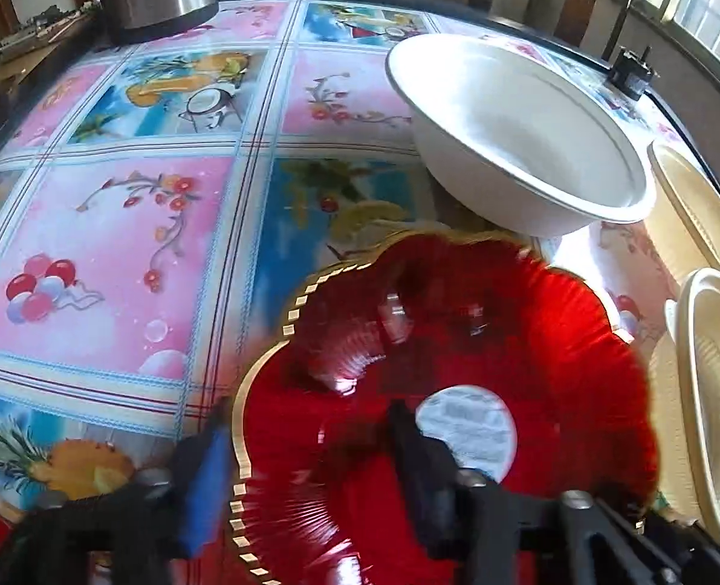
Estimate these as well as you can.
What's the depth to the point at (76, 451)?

Approx. 4.0 inches.

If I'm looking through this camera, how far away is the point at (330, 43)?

Approx. 10.5 inches.

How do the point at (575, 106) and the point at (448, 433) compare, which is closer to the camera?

The point at (448, 433).

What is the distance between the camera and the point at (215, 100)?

Approx. 8.2 inches.

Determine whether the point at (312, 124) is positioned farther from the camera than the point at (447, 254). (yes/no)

Yes.

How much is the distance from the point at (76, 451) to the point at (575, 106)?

Approx. 12.4 inches.

